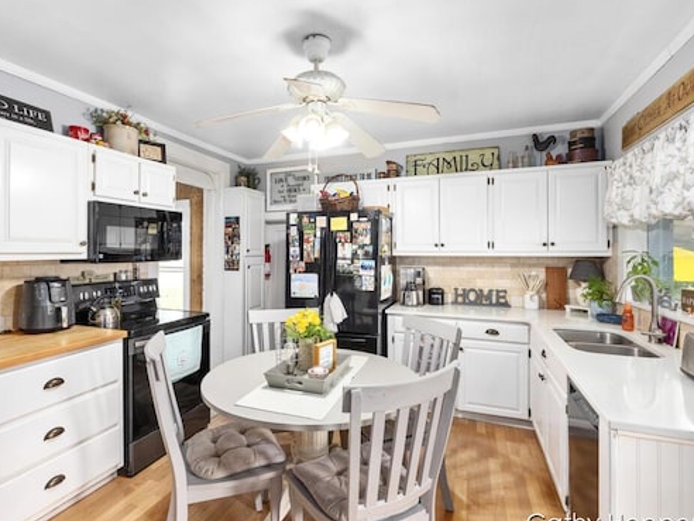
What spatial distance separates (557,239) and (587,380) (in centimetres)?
197

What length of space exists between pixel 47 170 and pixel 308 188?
8.79 feet

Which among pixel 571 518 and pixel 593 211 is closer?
pixel 571 518

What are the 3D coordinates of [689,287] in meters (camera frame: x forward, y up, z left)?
(2.49, -0.15, -1.91)

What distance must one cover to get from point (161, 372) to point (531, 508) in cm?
203

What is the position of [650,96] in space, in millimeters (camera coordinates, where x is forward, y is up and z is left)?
(2628, 1001, -1828)

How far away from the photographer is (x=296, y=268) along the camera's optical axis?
3570mm

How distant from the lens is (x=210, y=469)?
1.62 m

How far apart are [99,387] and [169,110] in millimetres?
2067

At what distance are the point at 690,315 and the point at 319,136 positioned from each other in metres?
2.17

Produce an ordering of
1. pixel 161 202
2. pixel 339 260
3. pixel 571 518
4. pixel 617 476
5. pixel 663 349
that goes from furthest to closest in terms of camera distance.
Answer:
pixel 339 260, pixel 161 202, pixel 663 349, pixel 571 518, pixel 617 476

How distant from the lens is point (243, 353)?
418cm

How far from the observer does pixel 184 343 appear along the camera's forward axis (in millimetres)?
2753

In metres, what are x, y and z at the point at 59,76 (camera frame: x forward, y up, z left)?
(2.33, 1.16, 1.82)

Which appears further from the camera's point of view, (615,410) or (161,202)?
(161,202)

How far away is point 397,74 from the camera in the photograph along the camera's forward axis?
8.19ft

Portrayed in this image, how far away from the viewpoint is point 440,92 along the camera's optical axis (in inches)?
112

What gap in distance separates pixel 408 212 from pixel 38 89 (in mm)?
2994

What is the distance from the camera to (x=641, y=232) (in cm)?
310

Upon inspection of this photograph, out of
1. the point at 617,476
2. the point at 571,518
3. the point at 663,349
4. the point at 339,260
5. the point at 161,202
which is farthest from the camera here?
the point at 339,260

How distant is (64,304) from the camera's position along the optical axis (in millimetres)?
2289

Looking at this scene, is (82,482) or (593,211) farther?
(593,211)

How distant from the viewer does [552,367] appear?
2.43m
